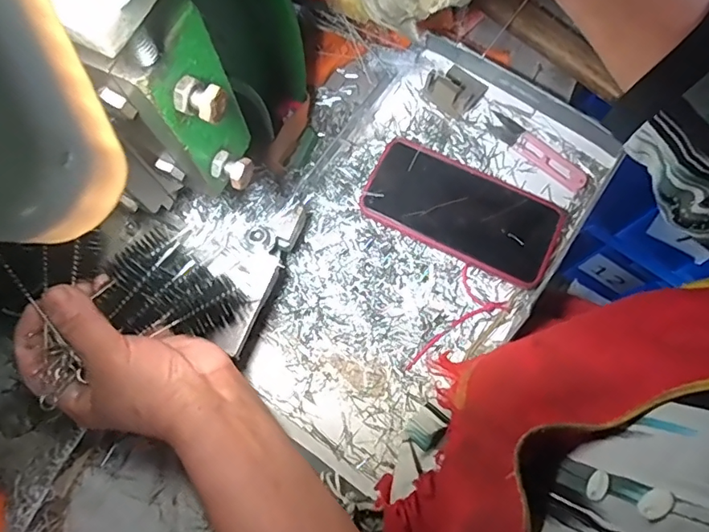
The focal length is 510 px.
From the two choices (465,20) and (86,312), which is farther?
(465,20)

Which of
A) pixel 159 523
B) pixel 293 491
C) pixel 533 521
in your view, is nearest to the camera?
pixel 533 521

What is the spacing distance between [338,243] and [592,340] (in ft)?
0.725

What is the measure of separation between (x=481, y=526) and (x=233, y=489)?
0.129m

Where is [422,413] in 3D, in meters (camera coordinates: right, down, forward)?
(0.043, 0.094, 0.327)

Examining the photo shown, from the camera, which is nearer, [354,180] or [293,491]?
[293,491]

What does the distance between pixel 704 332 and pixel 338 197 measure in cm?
28.2

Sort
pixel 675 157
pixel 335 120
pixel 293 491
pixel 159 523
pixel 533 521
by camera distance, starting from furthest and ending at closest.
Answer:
pixel 335 120 → pixel 159 523 → pixel 675 157 → pixel 293 491 → pixel 533 521

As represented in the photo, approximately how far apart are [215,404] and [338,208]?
197 millimetres

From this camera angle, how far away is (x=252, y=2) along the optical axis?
1.118 feet

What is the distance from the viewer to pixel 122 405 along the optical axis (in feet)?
0.927

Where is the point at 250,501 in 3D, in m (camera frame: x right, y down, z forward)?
(-0.055, 0.125, 0.272)

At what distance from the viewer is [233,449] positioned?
27.9 centimetres

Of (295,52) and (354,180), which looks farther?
(354,180)

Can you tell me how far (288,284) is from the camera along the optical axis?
1.370 ft

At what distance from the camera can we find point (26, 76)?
0.254ft

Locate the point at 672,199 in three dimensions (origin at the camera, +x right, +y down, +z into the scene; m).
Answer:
(0.216, -0.045, 0.348)

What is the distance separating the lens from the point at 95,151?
83 mm

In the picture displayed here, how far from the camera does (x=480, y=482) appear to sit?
274 millimetres

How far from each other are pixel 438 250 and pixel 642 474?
0.831 feet

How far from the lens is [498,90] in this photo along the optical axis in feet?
1.544

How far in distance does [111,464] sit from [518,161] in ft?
1.378

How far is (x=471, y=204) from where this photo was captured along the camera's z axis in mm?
424
